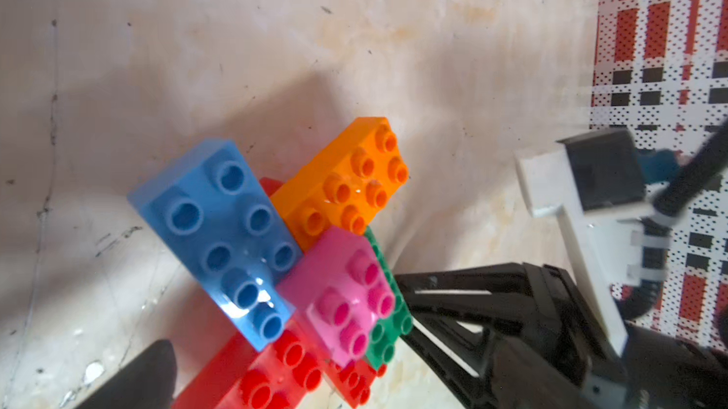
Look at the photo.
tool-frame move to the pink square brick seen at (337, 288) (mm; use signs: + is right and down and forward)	[1, -10, 15]
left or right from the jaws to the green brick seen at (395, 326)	right
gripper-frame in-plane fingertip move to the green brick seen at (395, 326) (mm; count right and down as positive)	[31, 48]
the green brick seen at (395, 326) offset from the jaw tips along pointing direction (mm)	49
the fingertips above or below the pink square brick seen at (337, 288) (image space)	below
